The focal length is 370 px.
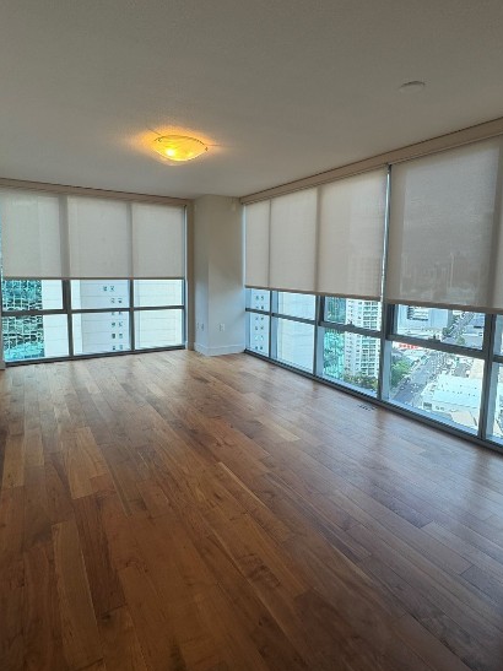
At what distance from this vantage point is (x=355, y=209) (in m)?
4.24

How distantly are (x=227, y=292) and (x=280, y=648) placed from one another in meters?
5.30

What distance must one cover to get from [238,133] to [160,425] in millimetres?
2812

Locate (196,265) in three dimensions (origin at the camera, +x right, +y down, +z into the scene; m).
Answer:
(-0.97, -1.27, 6.56)

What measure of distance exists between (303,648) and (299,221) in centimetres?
455

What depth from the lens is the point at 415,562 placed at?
2023mm

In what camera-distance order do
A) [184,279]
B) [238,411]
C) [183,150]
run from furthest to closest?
[184,279]
[238,411]
[183,150]

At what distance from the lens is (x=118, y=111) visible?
276 cm

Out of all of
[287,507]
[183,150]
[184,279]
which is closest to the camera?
[287,507]

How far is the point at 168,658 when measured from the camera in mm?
1549

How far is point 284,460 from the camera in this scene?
302 centimetres

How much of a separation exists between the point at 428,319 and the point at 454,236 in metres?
0.84

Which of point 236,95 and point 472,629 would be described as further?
point 236,95

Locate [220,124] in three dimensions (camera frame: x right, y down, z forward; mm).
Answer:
(-261, -1780, 3017)

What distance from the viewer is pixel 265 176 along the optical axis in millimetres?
4746

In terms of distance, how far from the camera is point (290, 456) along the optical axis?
3.08 metres

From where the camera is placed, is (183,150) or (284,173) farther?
(284,173)

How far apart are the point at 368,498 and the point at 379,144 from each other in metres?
3.09

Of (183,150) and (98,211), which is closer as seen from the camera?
(183,150)

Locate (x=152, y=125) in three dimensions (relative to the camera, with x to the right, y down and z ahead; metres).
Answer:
(-0.83, -1.78, 3.04)

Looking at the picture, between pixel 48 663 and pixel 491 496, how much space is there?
264 centimetres

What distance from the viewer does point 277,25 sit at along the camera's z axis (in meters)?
1.74

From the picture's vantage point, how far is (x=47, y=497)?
2.55 meters
